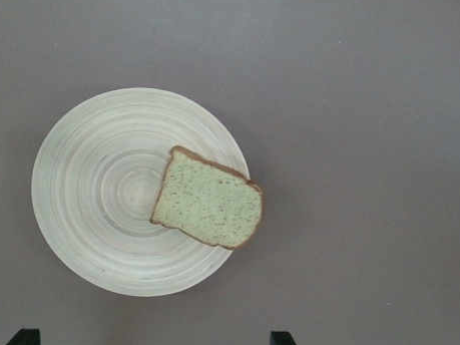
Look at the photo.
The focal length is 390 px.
Drag the plate at 103,156 horizontally toward the nearest side edge of the frame. Which of its sides is at the front, left or right?
left
Which half of the picture would contain the part of the plate at 103,156, left or right, after a flip that keeps the left and right edges where they are?
left
